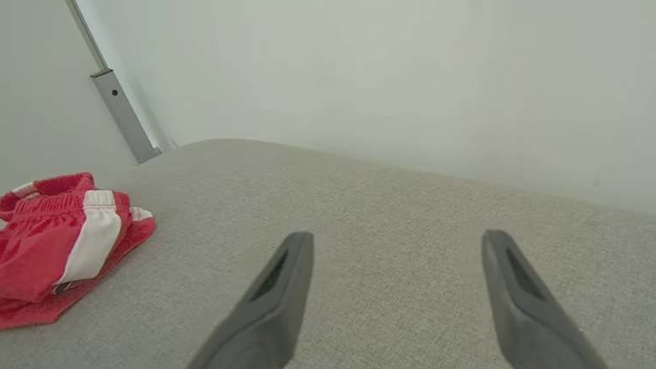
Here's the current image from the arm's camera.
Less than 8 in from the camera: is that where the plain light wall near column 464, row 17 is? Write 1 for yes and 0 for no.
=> 0
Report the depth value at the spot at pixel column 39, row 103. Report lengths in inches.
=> 35.5
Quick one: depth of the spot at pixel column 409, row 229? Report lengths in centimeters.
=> 29.9
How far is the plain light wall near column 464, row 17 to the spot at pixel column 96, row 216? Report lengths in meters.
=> 0.374
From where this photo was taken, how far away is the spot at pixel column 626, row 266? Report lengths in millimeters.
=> 224
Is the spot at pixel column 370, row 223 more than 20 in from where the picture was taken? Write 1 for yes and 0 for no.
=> 0
